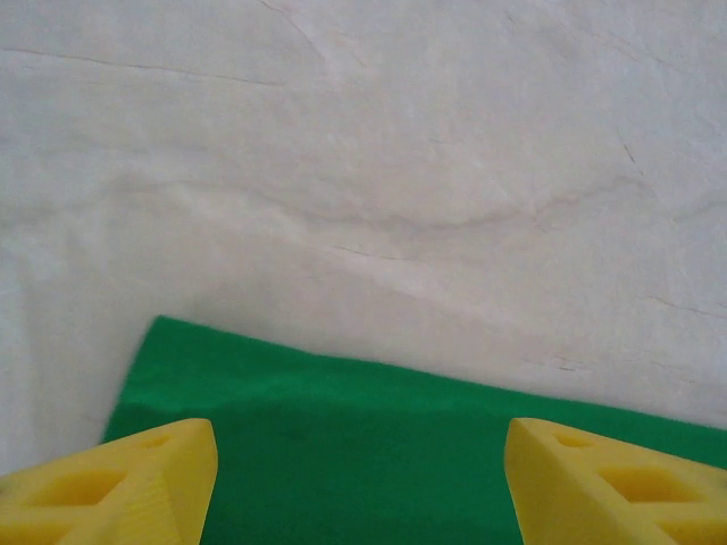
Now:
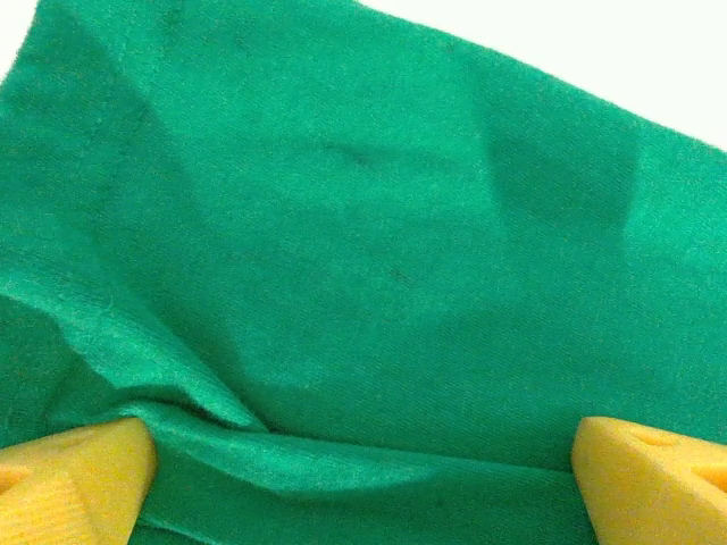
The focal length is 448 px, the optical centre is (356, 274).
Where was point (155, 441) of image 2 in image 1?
moved
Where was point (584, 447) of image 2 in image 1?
on the gripper
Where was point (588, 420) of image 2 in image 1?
on the gripper
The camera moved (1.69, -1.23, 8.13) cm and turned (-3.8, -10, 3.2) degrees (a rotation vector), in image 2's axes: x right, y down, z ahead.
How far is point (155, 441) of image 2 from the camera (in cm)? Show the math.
Match in image 1: it moved, so can't triangulate
Estimated depth ≈ 9.1 cm
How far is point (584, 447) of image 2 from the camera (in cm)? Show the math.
Match in image 1: it moves with the camera, so can't triangulate
Estimated depth ≈ 8.9 cm
